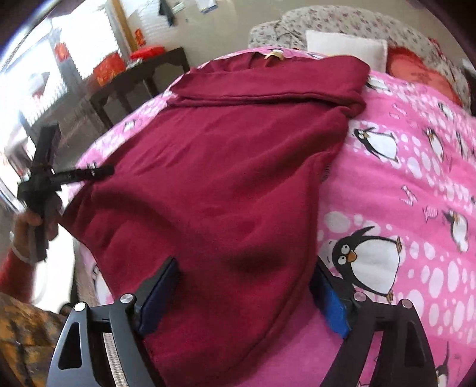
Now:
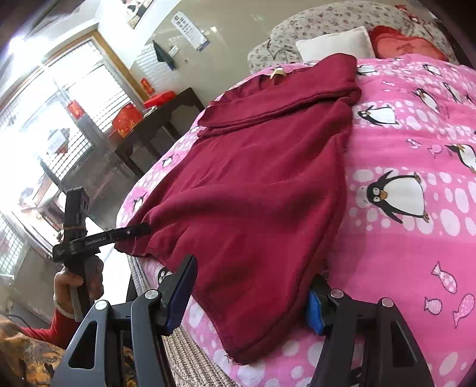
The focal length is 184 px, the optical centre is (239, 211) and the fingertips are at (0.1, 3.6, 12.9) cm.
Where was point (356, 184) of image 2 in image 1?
[325, 232]
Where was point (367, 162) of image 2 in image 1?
[347, 203]
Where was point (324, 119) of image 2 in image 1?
[311, 127]
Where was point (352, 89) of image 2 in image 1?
[356, 101]
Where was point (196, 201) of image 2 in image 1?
[137, 193]
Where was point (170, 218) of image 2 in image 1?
[110, 205]
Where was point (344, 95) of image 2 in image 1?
[344, 105]
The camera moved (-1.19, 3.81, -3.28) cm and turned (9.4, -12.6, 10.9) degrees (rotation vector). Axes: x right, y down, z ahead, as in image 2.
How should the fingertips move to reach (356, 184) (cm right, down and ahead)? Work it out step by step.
Same point in image 1: (325, 232)
Lens distortion: too large to triangulate
Depth by eye: about 12.9 cm
Right of the camera: about 9.8 cm
Down from the camera: about -2.3 cm
From the fingertips = (right, down, depth) - fingertips = (9.8, -2.3, 12.9) - (0.1, 3.6, 12.9) = (9.7, -5.9, 0.0) cm
Is that point where the fingertips would close? no
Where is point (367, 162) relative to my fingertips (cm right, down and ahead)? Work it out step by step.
Same point in image 1: (347, 203)
Lens distortion: too large to triangulate
Depth by eye: about 13.2 cm
Right of the camera: about 11.5 cm
Down from the camera: about -4.4 cm
From the fingertips = (right, down, depth) - fingertips = (11.5, -4.4, 13.2) - (0.1, 3.6, 12.9) = (11.4, -8.0, 0.3) cm
Is that point where the fingertips would close? no
